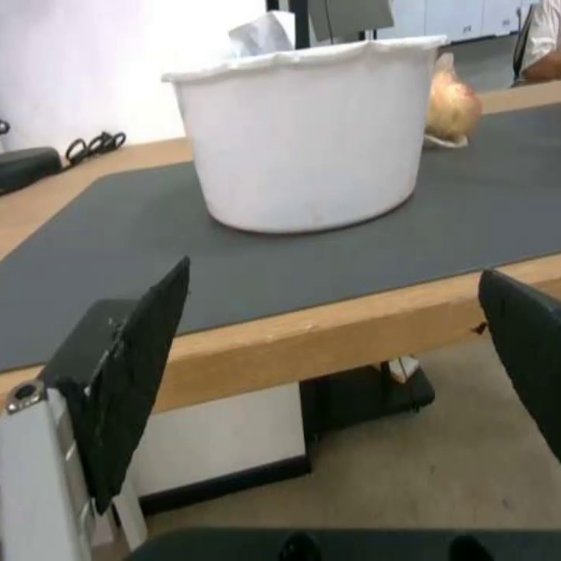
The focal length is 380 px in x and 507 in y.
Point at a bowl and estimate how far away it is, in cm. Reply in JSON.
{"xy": [305, 133], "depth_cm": 24.1}
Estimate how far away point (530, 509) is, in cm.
94.7
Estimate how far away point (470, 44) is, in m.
2.87
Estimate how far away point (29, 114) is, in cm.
73.0
